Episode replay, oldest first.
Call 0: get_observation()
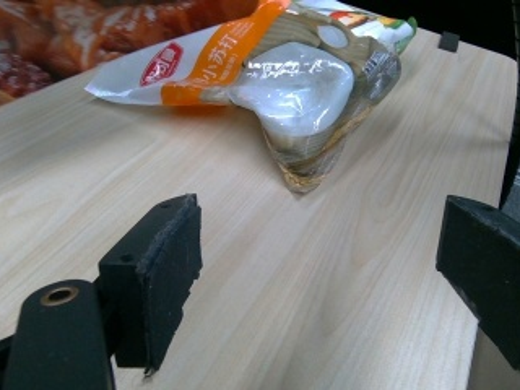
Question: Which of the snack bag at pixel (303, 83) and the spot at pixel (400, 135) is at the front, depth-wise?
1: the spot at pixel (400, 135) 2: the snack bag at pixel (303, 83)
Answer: 2

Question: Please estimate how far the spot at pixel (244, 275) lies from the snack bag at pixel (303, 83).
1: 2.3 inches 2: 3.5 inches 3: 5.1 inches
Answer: 3

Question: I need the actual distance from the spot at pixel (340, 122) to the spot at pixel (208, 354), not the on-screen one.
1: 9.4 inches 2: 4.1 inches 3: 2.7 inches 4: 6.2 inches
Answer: 4

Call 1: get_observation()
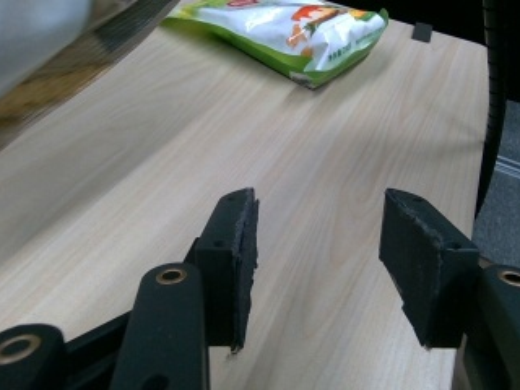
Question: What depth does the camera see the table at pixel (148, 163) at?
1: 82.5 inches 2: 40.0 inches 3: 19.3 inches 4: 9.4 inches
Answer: 4

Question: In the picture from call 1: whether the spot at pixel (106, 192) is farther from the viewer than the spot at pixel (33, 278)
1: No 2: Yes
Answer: 2

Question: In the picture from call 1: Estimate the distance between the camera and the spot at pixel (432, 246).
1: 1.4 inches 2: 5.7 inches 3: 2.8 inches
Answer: 3

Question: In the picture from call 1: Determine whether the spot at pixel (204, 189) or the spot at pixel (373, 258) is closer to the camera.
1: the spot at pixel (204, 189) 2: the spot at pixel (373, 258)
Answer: 2

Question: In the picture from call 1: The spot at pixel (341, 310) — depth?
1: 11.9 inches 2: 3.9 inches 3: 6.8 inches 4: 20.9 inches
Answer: 3

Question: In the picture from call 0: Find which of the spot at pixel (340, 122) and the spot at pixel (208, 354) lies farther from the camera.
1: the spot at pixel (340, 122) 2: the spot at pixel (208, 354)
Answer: 1

